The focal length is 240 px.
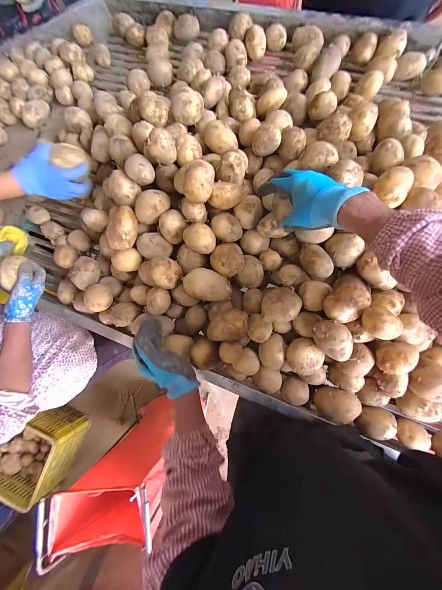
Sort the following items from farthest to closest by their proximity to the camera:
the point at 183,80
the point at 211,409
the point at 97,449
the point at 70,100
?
the point at 97,449
the point at 211,409
the point at 70,100
the point at 183,80

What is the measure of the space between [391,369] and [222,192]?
0.455 meters

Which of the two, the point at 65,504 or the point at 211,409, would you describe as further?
the point at 211,409

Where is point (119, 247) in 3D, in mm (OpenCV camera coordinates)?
(-223, -103, 515)

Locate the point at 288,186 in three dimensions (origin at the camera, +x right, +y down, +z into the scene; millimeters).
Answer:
(108, -173, 375)

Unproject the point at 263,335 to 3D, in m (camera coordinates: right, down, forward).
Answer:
(0.085, 0.080, 0.469)

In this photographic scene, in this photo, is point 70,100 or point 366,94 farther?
point 70,100

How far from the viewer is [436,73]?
1.927ft

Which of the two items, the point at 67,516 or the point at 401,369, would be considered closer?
the point at 401,369

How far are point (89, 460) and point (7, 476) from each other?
397mm

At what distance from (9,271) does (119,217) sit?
0.274m

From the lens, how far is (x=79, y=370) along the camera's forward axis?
2.180 feet

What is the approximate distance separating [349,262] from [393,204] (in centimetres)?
12.1

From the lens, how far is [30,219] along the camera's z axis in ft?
2.241

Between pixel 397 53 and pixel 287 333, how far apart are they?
2.489 ft

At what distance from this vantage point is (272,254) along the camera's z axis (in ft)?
1.666

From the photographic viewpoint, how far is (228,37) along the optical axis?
0.675 meters

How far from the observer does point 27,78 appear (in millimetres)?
762

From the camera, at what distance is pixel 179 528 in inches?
12.58

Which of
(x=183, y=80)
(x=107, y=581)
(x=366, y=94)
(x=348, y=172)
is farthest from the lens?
(x=107, y=581)

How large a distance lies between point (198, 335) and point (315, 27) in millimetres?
878

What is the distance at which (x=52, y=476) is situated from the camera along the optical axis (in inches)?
49.54

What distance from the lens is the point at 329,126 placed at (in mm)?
487
